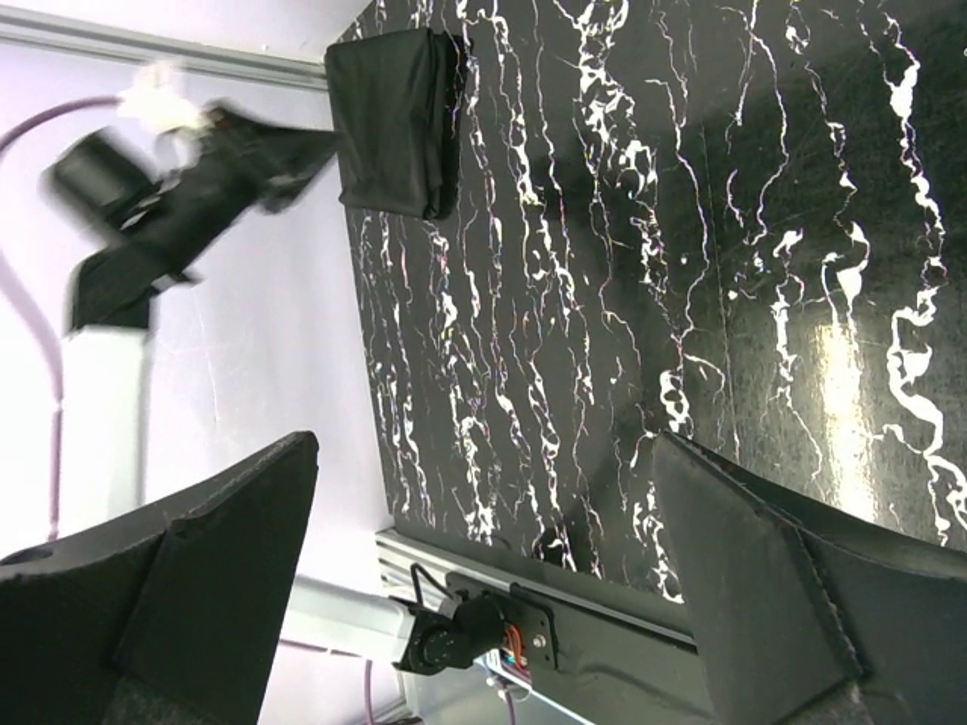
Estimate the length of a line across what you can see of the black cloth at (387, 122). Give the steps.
Physical span ≈ 20.4 cm
Endpoints: (381, 210), (394, 34)
Span in pixels = √((394 - 381)² + (210 - 34)²) = 176 px
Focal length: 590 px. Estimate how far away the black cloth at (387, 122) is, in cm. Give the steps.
Depth = focal length · physical span / span in pixels = 590 · 20.4 / 176 = 68.4 cm
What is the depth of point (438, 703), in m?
0.87
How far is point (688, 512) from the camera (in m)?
0.13
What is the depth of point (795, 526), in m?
0.09
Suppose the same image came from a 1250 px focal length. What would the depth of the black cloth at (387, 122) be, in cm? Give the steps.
Depth = focal length · physical span / span in pixels = 1250 · 20.4 / 176 = 144.9 cm
